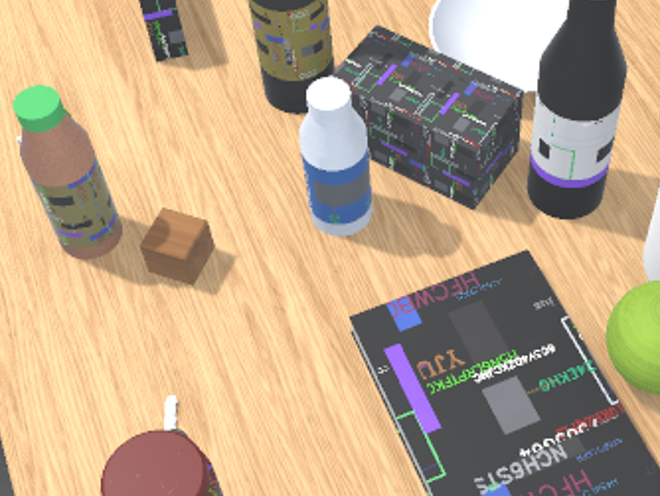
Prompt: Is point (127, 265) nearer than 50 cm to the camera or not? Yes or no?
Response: No.

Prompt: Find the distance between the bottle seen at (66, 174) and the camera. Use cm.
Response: About 81.5 cm.

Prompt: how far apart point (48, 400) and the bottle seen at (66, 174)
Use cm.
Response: About 15.7 cm.

